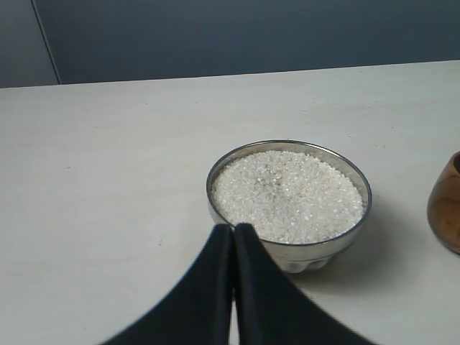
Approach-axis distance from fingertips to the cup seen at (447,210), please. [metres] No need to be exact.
Around 0.16 m to go.

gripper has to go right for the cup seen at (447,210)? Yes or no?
Yes

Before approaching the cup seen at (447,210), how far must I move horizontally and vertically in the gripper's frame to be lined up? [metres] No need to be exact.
Move 0.18 m to the right and 0.07 m down.

